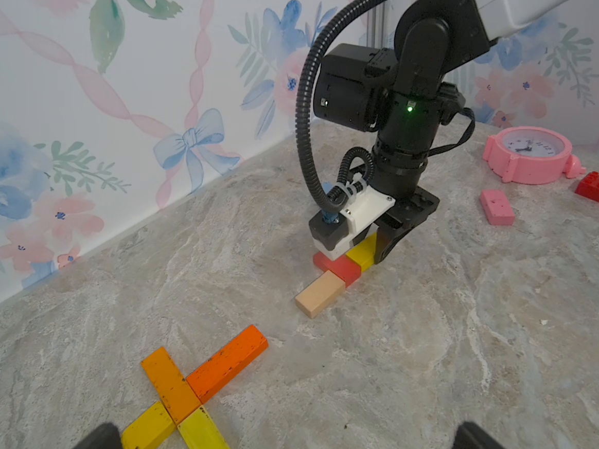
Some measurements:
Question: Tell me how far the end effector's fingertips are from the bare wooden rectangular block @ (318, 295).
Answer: 32.5 cm

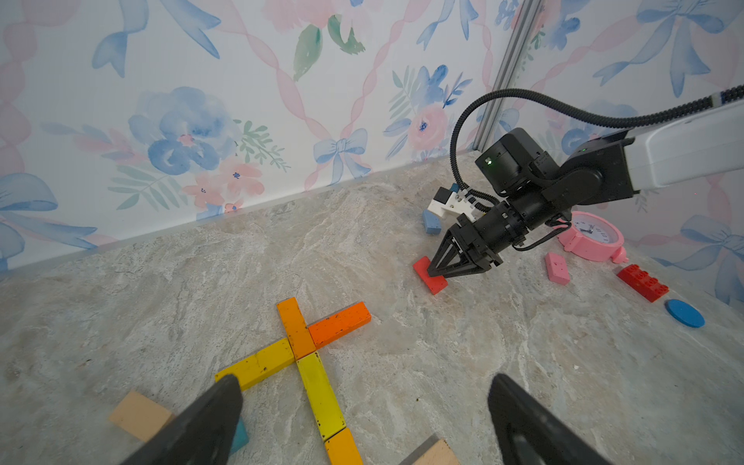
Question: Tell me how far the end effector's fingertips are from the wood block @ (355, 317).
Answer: 29.4 cm

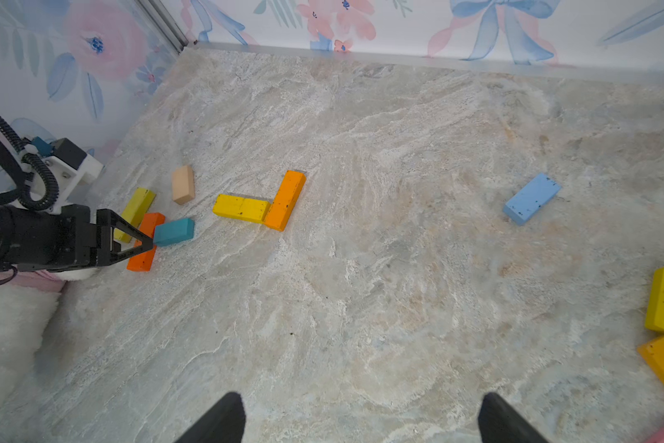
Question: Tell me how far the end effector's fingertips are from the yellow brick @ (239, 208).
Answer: 38.6 cm

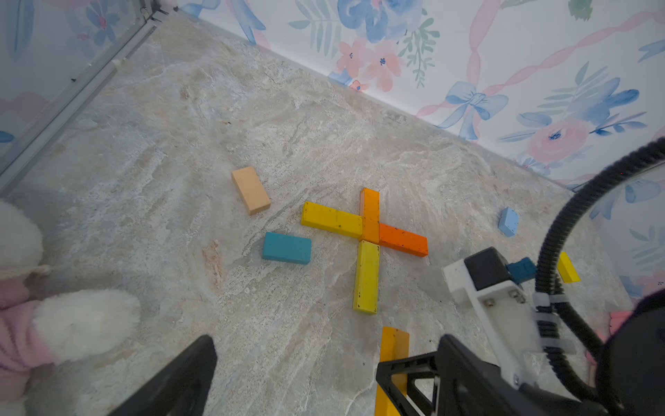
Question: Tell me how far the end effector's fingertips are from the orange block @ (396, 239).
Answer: 28.0 cm

